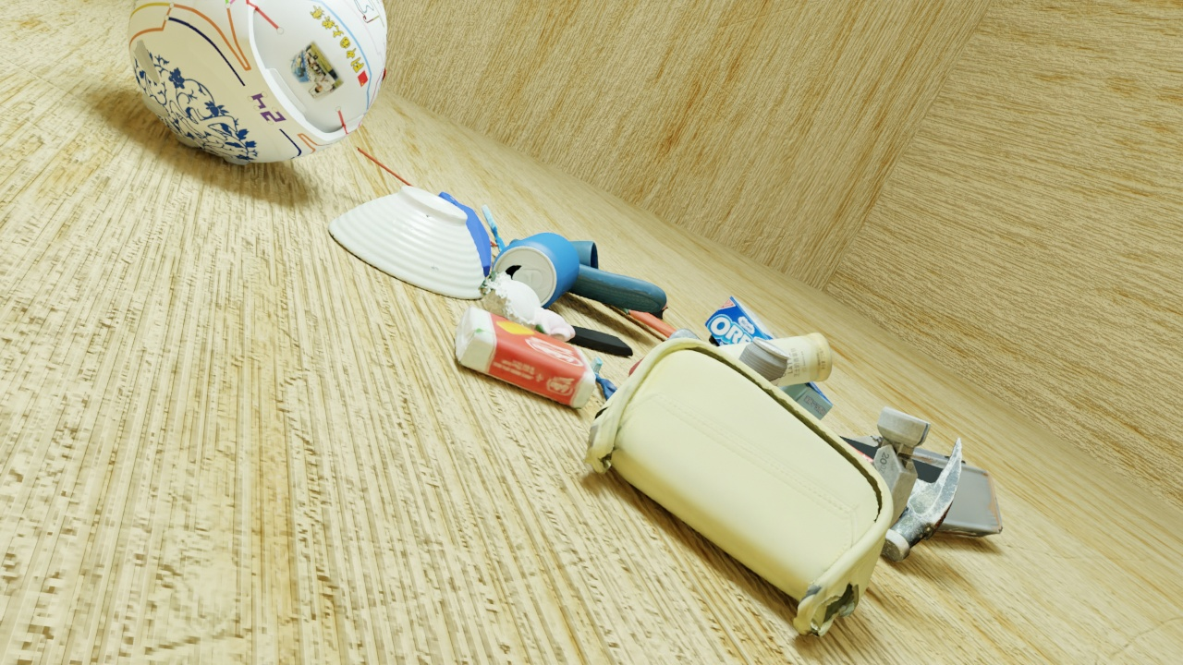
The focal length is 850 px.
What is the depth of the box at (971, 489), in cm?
91.4
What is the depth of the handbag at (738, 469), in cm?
62.0
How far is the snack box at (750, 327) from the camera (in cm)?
107.6
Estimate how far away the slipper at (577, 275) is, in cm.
108.3
